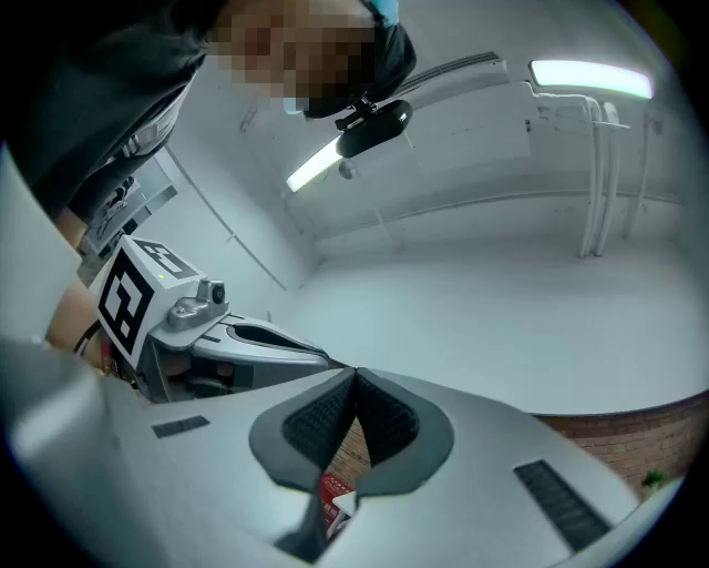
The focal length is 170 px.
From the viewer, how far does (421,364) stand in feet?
3.735

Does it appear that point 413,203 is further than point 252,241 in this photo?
No

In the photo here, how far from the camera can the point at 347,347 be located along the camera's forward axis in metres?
1.598

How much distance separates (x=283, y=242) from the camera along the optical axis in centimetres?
282.6

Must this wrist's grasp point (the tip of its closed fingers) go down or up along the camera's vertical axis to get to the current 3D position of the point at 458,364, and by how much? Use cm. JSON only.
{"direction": "down", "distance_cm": 51.4}

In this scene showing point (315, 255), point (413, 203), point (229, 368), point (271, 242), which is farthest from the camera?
point (315, 255)

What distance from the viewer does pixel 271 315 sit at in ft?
8.598

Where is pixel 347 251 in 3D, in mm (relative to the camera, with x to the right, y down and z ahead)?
(-155, -574, 2920)

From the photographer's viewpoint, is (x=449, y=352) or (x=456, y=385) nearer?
(x=456, y=385)

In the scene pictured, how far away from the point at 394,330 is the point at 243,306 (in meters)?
2.251

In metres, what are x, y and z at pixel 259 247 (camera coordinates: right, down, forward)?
(-1.596, -0.592, 2.513)

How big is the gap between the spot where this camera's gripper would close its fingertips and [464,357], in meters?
1.278

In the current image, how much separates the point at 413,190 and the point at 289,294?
2.565m

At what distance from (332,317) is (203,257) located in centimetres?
205.9

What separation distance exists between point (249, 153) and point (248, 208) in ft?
3.569

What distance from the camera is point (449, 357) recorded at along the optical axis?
3.489 feet

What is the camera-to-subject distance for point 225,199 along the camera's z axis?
205.6cm

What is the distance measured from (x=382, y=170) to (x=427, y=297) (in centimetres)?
160.6

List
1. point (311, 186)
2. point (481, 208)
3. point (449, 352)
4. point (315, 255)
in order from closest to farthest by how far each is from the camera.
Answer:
1. point (449, 352)
2. point (481, 208)
3. point (311, 186)
4. point (315, 255)

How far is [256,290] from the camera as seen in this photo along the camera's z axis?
8.075ft

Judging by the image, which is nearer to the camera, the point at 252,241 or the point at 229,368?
the point at 229,368

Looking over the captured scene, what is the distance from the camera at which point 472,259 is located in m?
1.558

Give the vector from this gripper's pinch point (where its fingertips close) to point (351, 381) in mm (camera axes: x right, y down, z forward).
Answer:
(4, 8, -11)

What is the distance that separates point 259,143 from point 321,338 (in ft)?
11.355

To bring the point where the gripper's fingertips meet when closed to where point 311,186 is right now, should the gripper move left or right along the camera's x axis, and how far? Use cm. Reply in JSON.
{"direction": "left", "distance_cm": 66.3}

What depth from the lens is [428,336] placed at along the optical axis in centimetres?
126.8

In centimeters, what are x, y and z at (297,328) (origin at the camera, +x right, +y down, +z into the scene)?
(-82.1, 63.5, 222.4)
